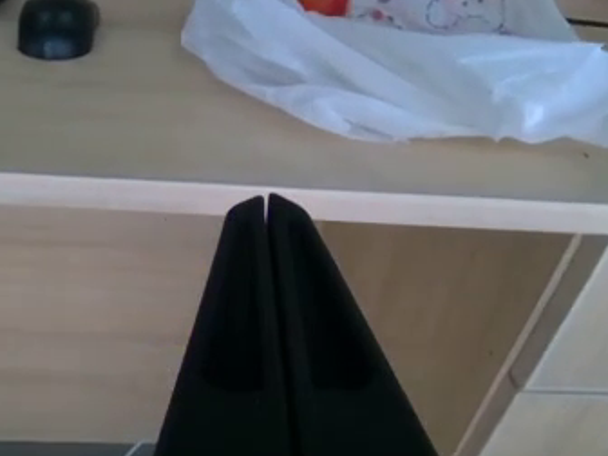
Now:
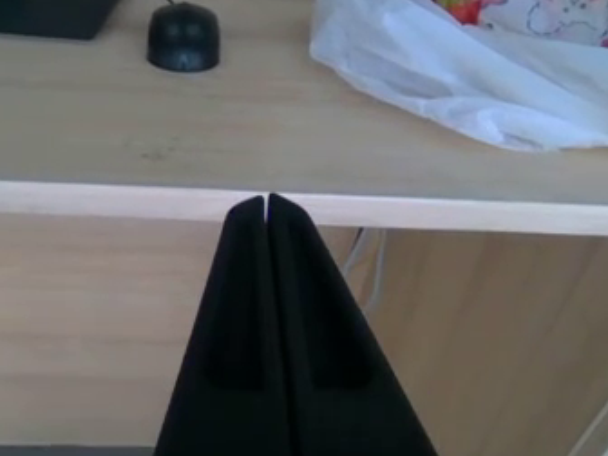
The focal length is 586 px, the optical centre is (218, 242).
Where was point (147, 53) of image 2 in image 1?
[17, 41]
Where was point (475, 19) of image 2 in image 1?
[343, 8]
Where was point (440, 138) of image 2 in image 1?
[286, 126]
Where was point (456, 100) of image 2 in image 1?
[300, 88]
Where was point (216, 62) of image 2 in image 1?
[87, 50]
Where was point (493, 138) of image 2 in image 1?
[337, 127]
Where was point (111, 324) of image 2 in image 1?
[55, 319]
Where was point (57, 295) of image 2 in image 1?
out of view
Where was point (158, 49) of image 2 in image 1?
[27, 37]
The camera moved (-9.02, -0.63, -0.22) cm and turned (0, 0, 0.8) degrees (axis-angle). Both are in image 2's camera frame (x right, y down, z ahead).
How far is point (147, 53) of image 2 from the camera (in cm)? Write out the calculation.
Match in image 1: (17, 41)
Lens distortion: small
Corrected for the turn = (17, 41) rotated by (0, 0, -0.8) degrees = (14, 44)
Parallax in x = 14 - 147 = -133 px
Pixels from centre = 14 - 218 = -204 px
Depth = (focal length * move right - pixels from centre * move ahead) / parallax = (586 * (-9.02) - (-204) * (-0.22)) / (-133) = (-5285.72 - 44.88) / (-133) = -5330.6 / (-133) = 40.1 cm
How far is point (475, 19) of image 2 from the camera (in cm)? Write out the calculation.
Match in image 1: (343, 8)
Lens distortion: small
Corrected for the turn = (343, 8) rotated by (0, 0, -0.8) degrees = (340, 6)
Parallax in x = 340 - 475 = -135 px
Pixels from centre = 340 - 218 = 122 px
Depth = (focal length * move right - pixels from centre * move ahead) / parallax = (586 * (-9.02) - 122 * (-0.22)) / (-135) = (-5285.72 - (-26.84)) / (-135) = -5258.88 / (-135) = 39.0 cm
